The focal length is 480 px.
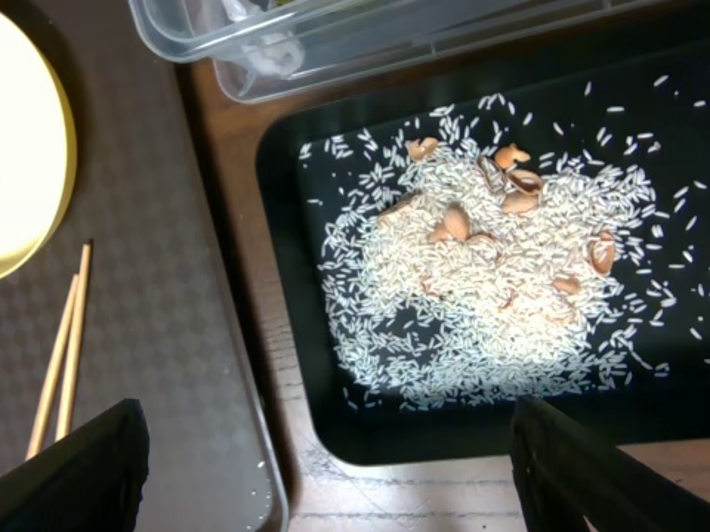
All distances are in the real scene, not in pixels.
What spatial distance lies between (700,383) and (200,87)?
31.8cm

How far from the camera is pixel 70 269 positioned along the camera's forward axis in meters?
0.311

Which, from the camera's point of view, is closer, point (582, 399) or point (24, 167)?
point (582, 399)

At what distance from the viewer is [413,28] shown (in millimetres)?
251

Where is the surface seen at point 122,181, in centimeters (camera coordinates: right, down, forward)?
(-14.9, -5.4, 29.6)

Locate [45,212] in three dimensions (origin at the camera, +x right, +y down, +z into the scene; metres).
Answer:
(-0.208, -0.036, 0.306)

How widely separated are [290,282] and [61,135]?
0.172 metres

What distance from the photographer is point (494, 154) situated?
258 millimetres

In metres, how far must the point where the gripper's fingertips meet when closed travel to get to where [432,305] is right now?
0.187

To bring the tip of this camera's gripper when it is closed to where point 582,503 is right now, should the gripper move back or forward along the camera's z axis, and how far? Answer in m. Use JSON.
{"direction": "back", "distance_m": 0.021}

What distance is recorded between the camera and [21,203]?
30.8 centimetres

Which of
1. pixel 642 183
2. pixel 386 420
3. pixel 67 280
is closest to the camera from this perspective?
pixel 642 183

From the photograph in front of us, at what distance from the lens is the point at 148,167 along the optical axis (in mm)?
291

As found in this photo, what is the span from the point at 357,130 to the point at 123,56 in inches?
6.06

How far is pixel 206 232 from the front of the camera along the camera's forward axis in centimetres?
29.0

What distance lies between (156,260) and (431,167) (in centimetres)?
18.0

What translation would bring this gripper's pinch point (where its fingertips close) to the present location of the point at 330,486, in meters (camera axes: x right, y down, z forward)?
(-0.009, 0.105, 0.208)

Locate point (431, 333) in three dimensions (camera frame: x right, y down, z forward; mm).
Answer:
(43, 38, 277)

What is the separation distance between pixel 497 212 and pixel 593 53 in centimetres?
8.7

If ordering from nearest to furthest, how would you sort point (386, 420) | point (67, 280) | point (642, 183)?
point (642, 183), point (386, 420), point (67, 280)

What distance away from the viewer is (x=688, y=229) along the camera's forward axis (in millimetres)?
249

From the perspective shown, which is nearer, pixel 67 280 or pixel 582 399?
pixel 582 399

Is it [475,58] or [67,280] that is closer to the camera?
[475,58]

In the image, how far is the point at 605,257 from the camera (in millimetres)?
256

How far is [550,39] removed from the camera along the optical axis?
0.805 ft

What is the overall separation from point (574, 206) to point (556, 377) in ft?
0.303

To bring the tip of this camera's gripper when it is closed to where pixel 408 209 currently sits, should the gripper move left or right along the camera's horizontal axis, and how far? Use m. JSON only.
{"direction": "right", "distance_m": 0.037}
